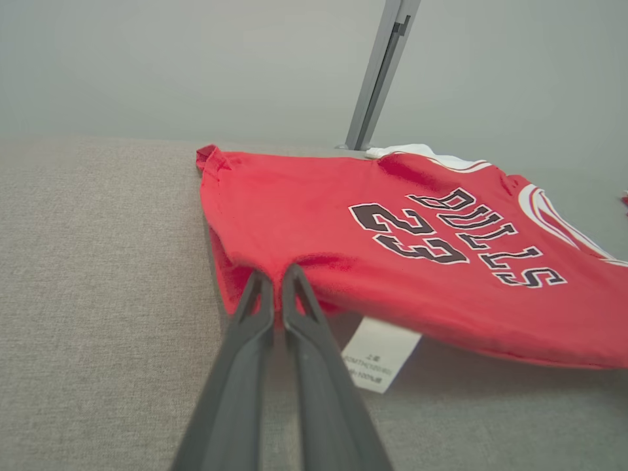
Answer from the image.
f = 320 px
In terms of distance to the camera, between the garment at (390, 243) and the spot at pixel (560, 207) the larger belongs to the spot at pixel (560, 207).
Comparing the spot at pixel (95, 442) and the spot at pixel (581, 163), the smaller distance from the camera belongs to the spot at pixel (95, 442).
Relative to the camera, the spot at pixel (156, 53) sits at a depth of 56 centimeters.
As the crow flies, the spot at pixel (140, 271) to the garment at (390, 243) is 20 centimeters.
